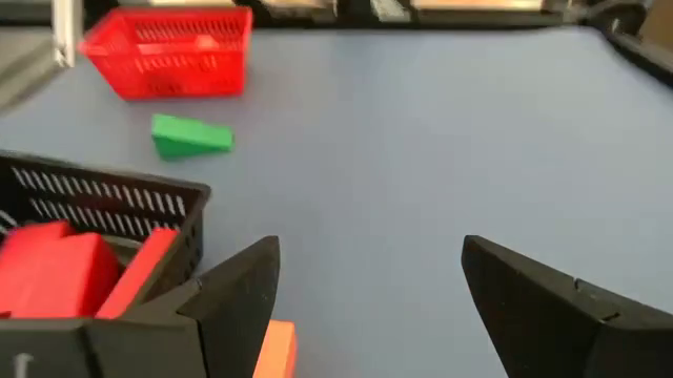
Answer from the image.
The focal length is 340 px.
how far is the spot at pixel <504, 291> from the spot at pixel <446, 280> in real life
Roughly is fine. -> 13 cm.
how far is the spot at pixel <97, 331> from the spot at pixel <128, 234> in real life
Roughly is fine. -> 22 cm.
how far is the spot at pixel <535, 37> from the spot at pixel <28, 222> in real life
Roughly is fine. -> 62 cm.
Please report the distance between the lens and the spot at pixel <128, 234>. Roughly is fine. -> 22 cm.
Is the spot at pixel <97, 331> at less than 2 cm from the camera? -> No.
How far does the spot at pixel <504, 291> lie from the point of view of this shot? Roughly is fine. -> 8 cm.
